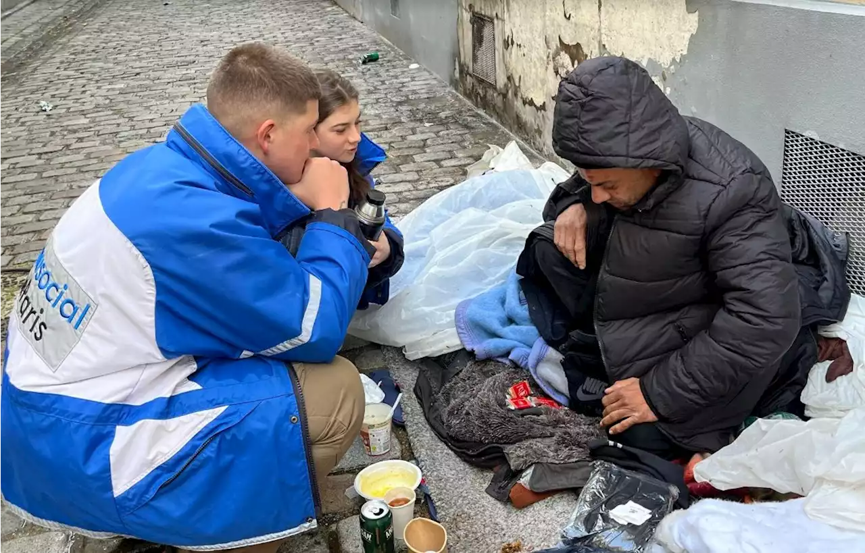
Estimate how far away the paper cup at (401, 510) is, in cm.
233.6
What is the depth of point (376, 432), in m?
2.752
